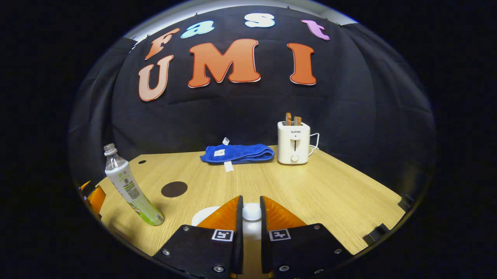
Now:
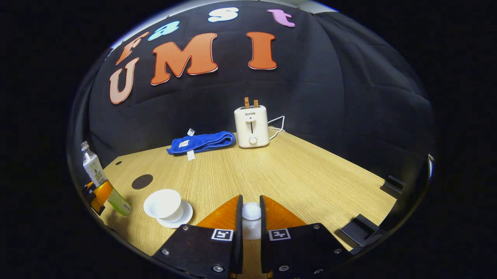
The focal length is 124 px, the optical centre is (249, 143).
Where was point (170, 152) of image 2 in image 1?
[205, 160]
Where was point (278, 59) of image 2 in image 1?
[317, 75]
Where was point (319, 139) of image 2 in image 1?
[348, 158]
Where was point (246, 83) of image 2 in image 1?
[287, 97]
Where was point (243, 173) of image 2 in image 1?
[289, 191]
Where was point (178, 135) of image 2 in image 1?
[211, 141]
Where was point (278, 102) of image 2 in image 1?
[315, 119]
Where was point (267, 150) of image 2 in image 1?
[306, 168]
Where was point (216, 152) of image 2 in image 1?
[255, 165]
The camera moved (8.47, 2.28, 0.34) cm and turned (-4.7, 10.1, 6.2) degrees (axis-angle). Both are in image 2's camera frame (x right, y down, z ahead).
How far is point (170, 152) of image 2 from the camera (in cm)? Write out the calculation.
Match in image 1: (205, 160)
Lens distortion: too large to triangulate
Depth by eye ≈ 52.0 cm
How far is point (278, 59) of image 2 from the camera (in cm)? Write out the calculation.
Match in image 1: (317, 75)
Lens distortion: too large to triangulate
Depth by eye ≈ 59.9 cm
